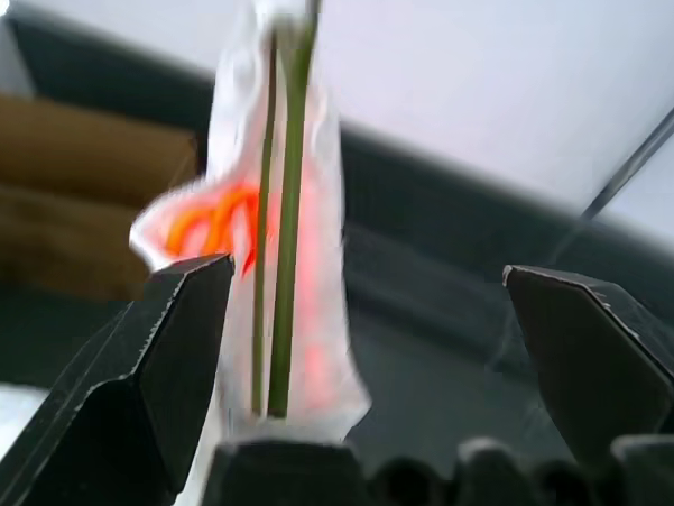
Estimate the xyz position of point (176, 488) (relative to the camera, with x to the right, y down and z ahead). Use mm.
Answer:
(-25, 37, 71)

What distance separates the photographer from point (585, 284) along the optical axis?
77 mm

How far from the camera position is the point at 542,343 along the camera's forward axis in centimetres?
9.1

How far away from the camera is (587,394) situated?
0.250 ft

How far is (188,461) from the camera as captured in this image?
76mm

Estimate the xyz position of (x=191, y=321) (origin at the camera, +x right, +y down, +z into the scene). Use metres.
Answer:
(-0.025, 0.011, 0.076)

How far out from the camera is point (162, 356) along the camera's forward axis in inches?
2.54

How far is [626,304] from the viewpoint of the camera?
72 mm

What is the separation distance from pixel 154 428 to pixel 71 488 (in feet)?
0.038

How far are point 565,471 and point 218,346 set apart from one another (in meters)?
0.067

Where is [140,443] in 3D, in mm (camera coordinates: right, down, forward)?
(-28, 27, 63)

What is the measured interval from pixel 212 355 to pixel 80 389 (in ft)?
0.112

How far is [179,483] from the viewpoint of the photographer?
7.2cm

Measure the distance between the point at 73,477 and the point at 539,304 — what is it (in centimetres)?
8.4

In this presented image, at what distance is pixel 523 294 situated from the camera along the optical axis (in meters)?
0.098

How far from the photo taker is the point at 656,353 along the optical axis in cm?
6.2

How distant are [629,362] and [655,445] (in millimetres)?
18
